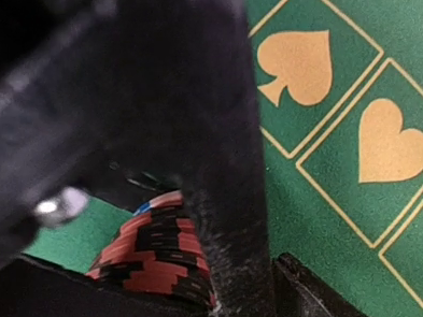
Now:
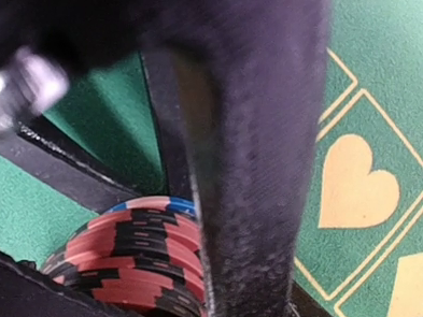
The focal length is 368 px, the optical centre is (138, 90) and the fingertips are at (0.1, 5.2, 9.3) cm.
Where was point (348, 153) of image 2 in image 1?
[380, 115]
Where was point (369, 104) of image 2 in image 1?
[395, 71]
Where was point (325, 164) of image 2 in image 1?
[360, 127]
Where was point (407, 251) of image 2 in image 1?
out of view
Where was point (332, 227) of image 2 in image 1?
[371, 181]
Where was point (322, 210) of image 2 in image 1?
[361, 166]
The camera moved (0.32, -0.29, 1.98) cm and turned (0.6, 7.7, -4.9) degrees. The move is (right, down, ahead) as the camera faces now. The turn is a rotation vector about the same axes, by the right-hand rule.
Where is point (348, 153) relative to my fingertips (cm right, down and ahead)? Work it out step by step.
Same point in image 1: (380, 115)
Lens distortion: too large to triangulate
Depth ≈ 10.1 cm
Right of the camera ≈ 6.6 cm
Down from the camera ≈ 2.0 cm
From the fingertips = (right, down, depth) - fingertips = (6.6, 2.0, 10.1) - (0.1, 5.2, 9.3) = (6.5, -3.2, 0.8) cm
Between the fingers? no
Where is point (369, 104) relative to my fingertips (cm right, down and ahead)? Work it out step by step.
Same point in image 1: (395, 71)
Lens distortion: too large to triangulate
Depth ≈ 10.4 cm
Right of the camera ≈ 7.6 cm
Down from the camera ≈ 0.5 cm
From the fingertips = (right, down, depth) - fingertips = (7.6, 0.5, 10.4) - (0.1, 5.2, 9.3) = (7.5, -4.7, 1.1) cm
Between the fingers? no
